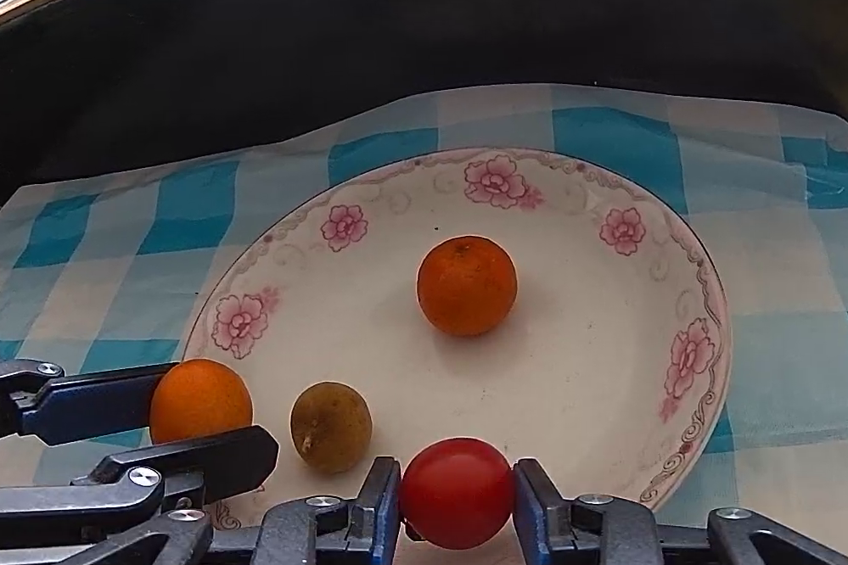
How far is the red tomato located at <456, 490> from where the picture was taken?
13.2 centimeters
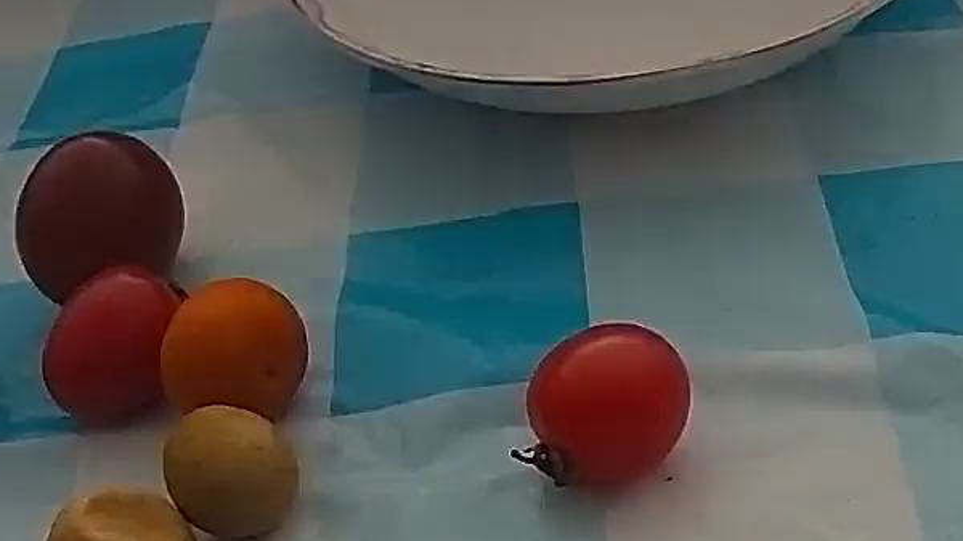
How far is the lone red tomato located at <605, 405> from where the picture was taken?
21.3 centimeters
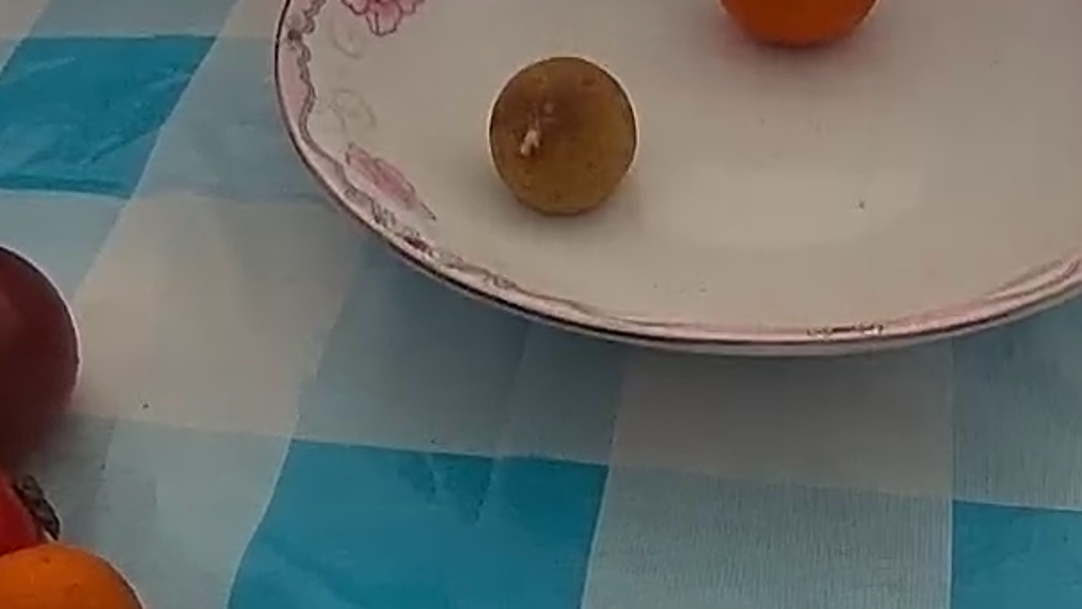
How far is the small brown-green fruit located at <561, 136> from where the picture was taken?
23.1 centimeters
